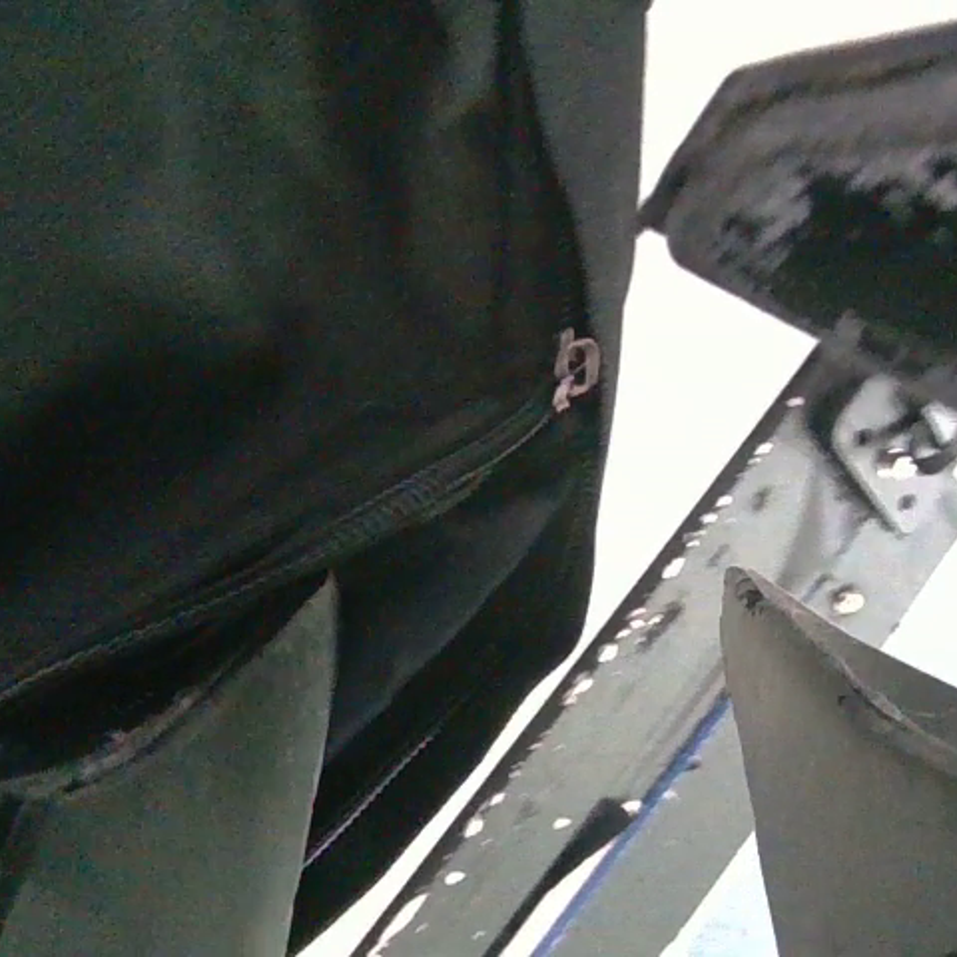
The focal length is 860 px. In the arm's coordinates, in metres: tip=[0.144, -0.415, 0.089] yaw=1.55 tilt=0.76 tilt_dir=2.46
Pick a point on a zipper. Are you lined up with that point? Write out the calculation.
Zipper: at (369, 519)
Going straight down, the gripper lands at: (529, 584)
Error right in the picture ≈ -0.027 m
Error up in the picture ≈ 0.017 m
Picture right, in the arm's axes = (cos(yaw), sin(yaw)) = (cos(1.55), sin(1.55)) = (0.021, 1.000)
Picture up, in the arm's axes = (-sin(yaw), cos(yaw)) = (-1.000, 0.021)
Move = error right × picture right + error up × picture up = -0.027 × (0.021, 1.000) + 0.017 × (-1.000, 0.021) = (-0.018, -0.027) m
Goal = tip + move = (0.144, -0.415) + (-0.018, -0.027) = (0.126, -0.442) m
Distance to move = √((-0.018)² + (-0.027)²) = 0.032 m
Lined up (within 0.02 m)? 0.032 ≥ 0.02, so no
